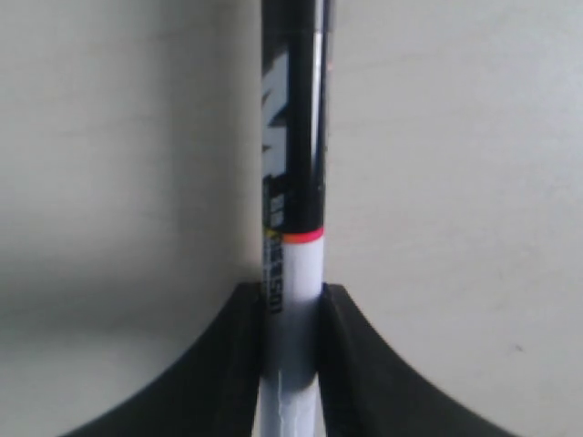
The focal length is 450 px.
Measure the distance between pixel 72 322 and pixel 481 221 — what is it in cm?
11.6

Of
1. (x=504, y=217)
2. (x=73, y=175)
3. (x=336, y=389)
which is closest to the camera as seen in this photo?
(x=336, y=389)

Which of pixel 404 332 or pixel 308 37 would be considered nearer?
pixel 308 37

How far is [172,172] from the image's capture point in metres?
0.110

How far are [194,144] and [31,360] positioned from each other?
76 millimetres

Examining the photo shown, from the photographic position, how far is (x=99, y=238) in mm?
114

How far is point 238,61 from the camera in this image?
0.338ft

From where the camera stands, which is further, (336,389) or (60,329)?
(60,329)

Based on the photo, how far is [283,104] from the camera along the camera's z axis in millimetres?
90

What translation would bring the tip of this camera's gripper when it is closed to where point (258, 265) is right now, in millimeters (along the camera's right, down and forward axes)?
(-10, -13, 3)

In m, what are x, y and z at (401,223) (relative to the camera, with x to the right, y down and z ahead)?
(0.031, 0.007, 0.125)

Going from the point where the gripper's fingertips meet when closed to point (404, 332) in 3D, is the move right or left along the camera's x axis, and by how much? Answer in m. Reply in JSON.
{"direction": "right", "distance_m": 0.034}

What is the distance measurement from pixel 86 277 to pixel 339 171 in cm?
7.1

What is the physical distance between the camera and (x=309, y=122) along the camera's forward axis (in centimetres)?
9.1

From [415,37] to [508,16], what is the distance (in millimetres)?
23

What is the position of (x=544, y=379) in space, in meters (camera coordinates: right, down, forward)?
(0.087, 0.062, 0.154)

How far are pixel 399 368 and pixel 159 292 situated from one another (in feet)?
0.228

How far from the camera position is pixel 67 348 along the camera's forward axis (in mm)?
124

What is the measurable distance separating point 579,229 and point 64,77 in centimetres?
14.4

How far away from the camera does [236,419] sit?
0.206 ft

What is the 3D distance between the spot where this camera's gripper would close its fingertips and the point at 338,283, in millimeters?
17

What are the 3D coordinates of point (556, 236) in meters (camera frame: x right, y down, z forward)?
(0.078, 0.011, 0.133)

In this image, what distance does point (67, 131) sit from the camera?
103 millimetres

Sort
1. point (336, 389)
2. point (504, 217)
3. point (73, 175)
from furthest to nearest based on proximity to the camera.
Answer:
point (504, 217) > point (73, 175) > point (336, 389)

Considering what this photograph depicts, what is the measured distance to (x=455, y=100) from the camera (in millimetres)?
114

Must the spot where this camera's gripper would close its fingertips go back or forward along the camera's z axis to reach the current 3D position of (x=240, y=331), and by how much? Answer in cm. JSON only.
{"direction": "back", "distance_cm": 3.0}

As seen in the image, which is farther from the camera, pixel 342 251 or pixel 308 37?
pixel 342 251
